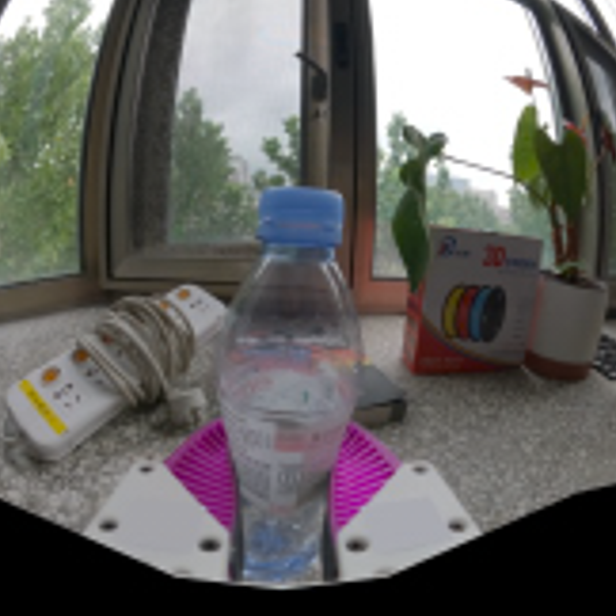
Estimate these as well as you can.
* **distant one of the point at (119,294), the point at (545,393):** the point at (119,294)
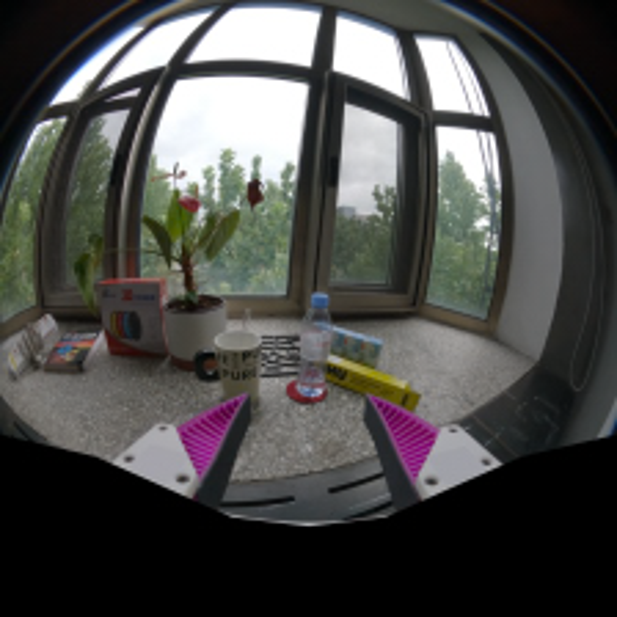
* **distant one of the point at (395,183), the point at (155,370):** the point at (395,183)
